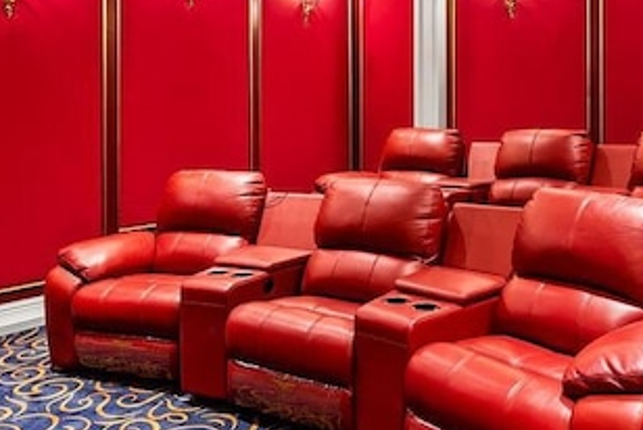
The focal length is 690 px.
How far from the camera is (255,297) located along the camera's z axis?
10.3ft

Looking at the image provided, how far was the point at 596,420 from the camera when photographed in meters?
1.79

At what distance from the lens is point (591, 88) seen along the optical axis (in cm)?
505

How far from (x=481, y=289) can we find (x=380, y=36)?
420 cm

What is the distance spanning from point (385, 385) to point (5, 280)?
270cm

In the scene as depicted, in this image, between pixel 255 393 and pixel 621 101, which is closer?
pixel 255 393

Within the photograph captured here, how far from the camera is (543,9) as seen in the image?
17.2ft

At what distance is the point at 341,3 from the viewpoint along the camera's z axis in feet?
20.9

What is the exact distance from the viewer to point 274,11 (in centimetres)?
567

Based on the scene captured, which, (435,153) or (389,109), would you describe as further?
(389,109)

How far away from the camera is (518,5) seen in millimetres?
5387

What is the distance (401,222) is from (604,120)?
110 inches

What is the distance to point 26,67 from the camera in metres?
4.15

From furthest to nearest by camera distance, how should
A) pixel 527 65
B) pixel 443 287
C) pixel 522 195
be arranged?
pixel 527 65, pixel 522 195, pixel 443 287

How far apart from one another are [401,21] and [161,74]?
7.83ft

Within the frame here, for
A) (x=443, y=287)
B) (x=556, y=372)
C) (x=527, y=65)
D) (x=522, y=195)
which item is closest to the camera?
(x=556, y=372)

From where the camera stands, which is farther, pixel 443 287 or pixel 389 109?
pixel 389 109

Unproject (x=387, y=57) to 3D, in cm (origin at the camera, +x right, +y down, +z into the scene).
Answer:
(63, -149, 630)

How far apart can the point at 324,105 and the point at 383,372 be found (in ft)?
13.4

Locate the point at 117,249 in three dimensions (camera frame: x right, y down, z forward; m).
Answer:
(-1.03, 0.16, 3.65)

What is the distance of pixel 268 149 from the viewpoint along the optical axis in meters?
5.75

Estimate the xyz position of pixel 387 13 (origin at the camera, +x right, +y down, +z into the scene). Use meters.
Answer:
(0.62, -1.90, 6.25)

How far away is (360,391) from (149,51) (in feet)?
10.3
